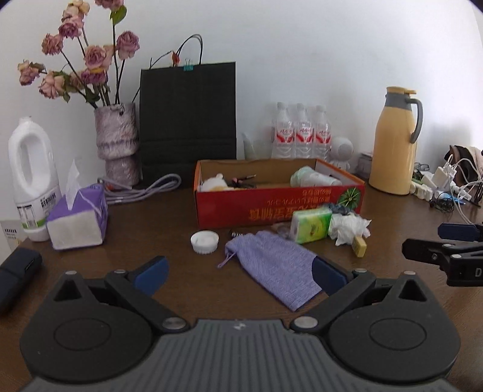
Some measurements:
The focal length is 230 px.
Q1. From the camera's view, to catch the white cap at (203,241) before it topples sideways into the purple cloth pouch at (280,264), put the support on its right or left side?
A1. Right.

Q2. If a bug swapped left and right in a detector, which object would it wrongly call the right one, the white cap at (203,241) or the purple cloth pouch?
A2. The white cap.

